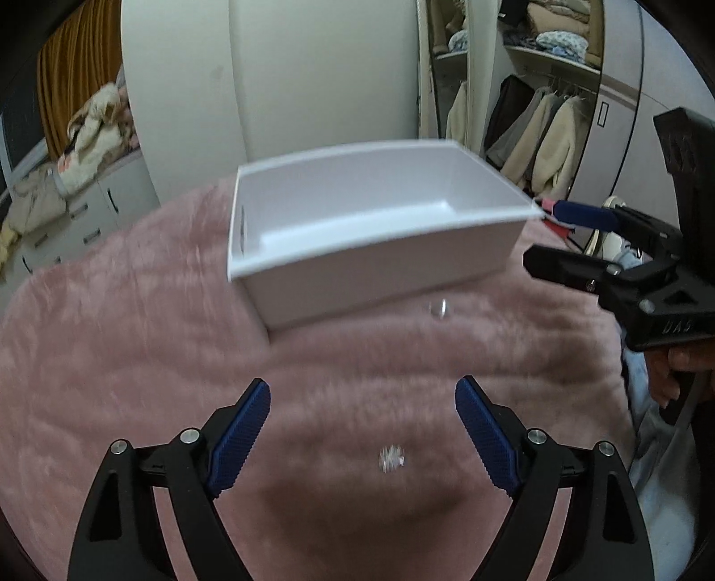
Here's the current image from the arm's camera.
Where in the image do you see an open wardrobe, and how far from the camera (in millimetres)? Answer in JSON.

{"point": [536, 134], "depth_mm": 1059}

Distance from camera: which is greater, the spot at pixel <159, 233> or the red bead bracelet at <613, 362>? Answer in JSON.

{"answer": null}

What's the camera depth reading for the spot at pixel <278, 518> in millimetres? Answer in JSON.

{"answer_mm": 149}

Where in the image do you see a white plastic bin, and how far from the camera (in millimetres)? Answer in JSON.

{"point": [380, 264], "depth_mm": 224}

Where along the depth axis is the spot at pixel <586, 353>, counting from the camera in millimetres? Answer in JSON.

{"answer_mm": 229}

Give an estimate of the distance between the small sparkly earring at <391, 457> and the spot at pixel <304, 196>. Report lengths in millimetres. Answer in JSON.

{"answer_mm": 298}

